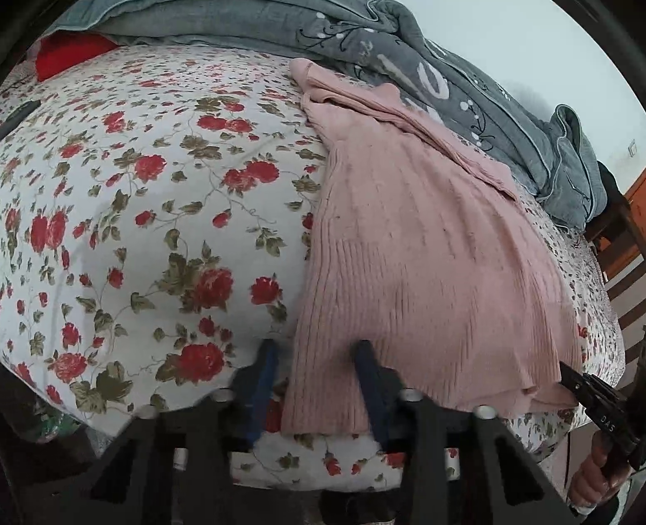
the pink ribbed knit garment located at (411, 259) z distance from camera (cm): 14.3
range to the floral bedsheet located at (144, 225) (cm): 10.2
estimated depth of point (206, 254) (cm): 10.8
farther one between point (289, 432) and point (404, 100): point (404, 100)
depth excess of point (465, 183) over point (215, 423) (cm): 18.0
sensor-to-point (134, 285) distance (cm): 9.7
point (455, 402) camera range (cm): 12.1
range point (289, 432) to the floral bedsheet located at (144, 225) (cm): 12.0
